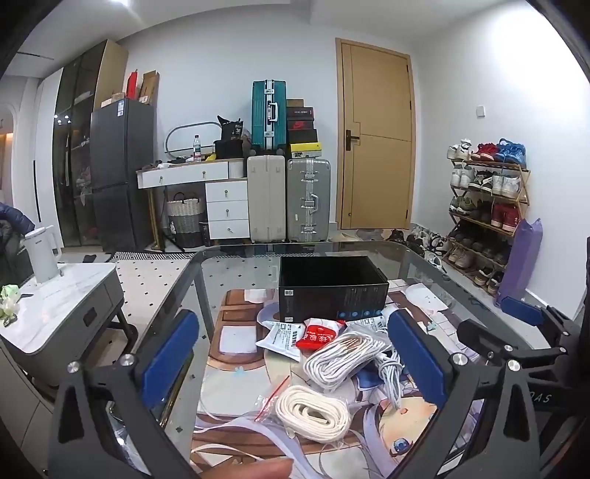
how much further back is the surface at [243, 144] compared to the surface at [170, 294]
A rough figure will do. 4 feet
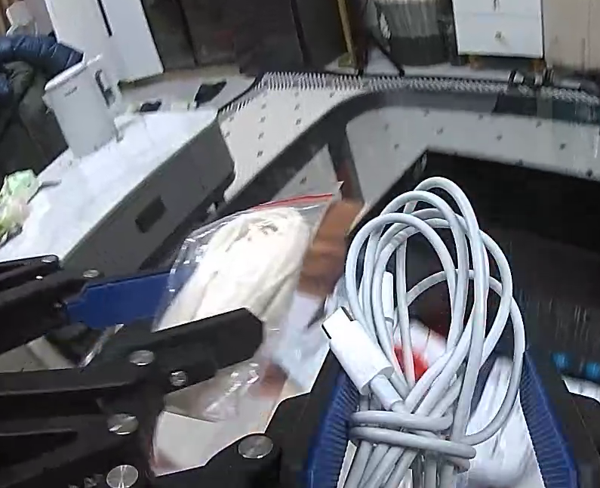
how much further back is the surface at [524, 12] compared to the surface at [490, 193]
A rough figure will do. 3 feet
